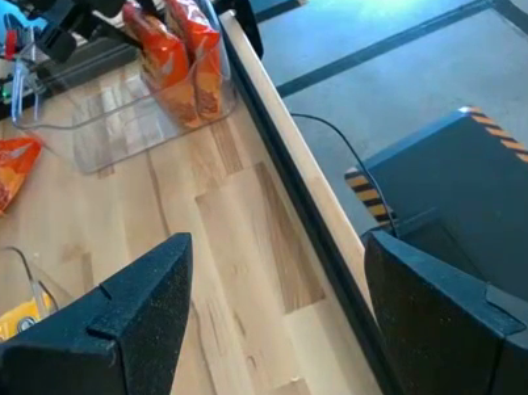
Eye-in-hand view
**How far is it, along the gripper's heading, from the fingertips to the yellow Maruchan packet at (21,316) in centimetres? Number only.**
24.5

**How far is it, along the gripper's heading, from the fingertips to the red Maruchan packet at (188,21) in centimetres? Number only.**
42.1

**Tell me the sideways distance I'd have to cover to line up with the red Maruchan packet at (188,21). Answer in centimetres. Number only. Positive means right.**
-7.9

**sideways and vertical correction to aim the gripper at the yellow Maruchan packet at (21,316) in centimetres? Number only. Use signs: + is right and down.**
(-23.2, 21.2)

